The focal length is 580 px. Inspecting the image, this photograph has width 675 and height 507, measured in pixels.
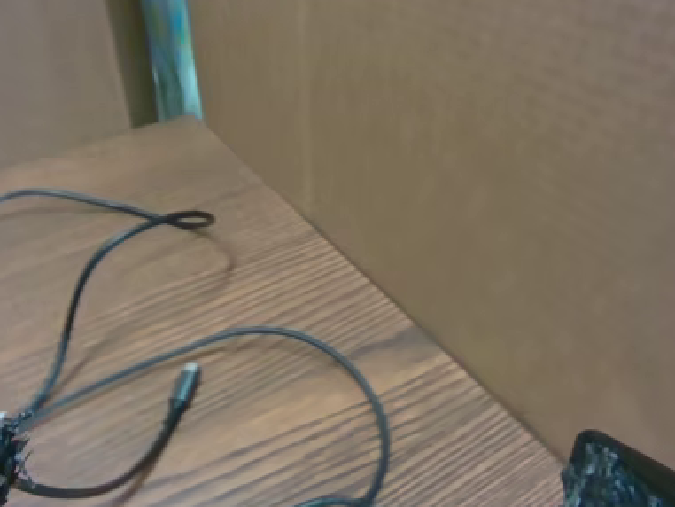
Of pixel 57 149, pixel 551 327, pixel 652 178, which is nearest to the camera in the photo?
pixel 652 178

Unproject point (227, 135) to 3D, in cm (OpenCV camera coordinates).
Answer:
(-11.1, -11.9, 57.0)

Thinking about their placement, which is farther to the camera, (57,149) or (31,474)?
(57,149)

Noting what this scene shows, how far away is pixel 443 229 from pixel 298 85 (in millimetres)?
164

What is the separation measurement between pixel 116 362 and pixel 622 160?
306 millimetres

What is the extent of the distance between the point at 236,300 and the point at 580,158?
253 millimetres

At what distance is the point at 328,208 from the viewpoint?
0.45 metres

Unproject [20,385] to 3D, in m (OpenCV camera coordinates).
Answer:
(-0.200, 0.083, 0.347)

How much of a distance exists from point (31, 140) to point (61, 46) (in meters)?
0.10

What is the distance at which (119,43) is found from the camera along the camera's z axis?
54.6 centimetres

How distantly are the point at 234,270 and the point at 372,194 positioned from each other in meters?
0.13

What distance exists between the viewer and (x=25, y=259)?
43.7 centimetres

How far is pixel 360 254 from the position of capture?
16.95 inches

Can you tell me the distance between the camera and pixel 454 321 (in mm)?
360

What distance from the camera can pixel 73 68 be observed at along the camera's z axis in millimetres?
533

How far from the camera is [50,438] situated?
32.0 centimetres

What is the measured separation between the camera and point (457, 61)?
28.0 cm

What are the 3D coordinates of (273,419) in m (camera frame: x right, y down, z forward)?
(-0.038, 0.098, 0.339)

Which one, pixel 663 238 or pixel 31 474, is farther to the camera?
pixel 31 474

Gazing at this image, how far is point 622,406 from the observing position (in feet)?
0.90

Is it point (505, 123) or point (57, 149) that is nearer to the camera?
point (505, 123)

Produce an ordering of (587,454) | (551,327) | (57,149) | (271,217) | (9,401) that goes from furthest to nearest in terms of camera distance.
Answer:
(57,149), (271,217), (9,401), (551,327), (587,454)

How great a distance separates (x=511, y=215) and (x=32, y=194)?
426mm
